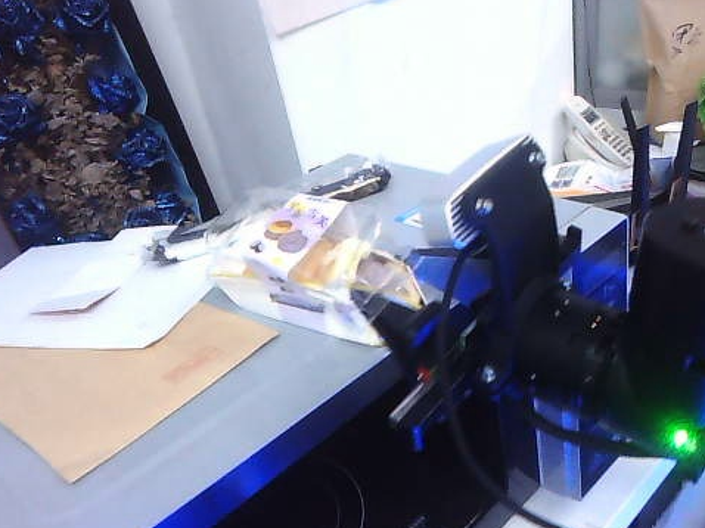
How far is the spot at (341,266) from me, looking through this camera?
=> ~38.7 centimeters
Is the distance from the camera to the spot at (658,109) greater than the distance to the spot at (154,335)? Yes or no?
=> yes
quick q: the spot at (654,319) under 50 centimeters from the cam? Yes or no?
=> yes
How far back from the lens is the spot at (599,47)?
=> ~127.0 centimeters
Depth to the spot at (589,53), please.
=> ~127.0 centimeters
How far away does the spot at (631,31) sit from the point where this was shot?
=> ~121.2 centimeters
